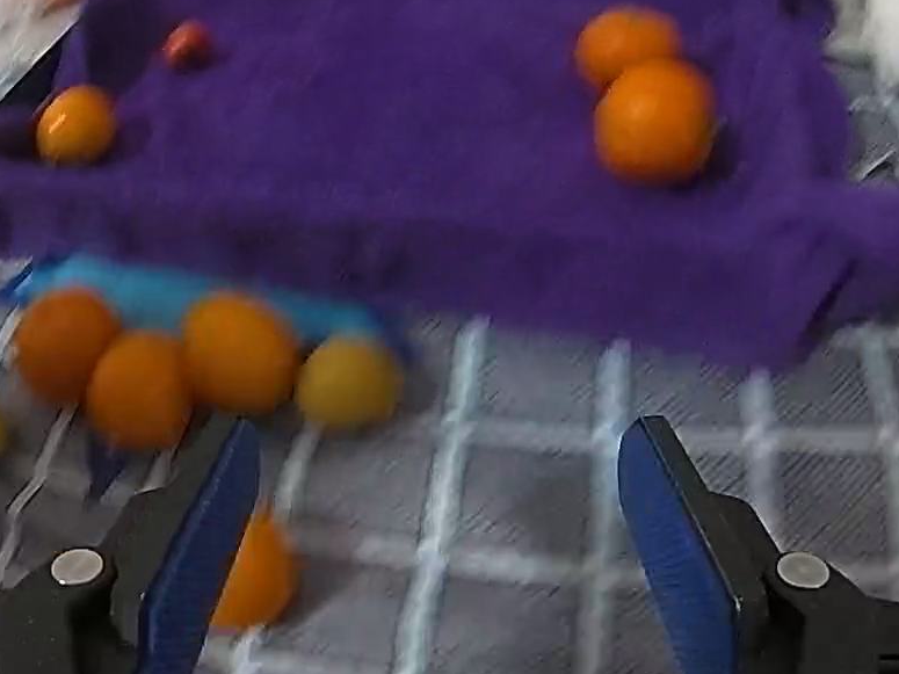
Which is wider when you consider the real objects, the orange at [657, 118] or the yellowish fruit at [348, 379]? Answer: the orange
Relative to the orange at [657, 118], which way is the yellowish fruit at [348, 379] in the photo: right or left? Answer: left
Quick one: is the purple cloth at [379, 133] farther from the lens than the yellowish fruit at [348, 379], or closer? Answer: farther
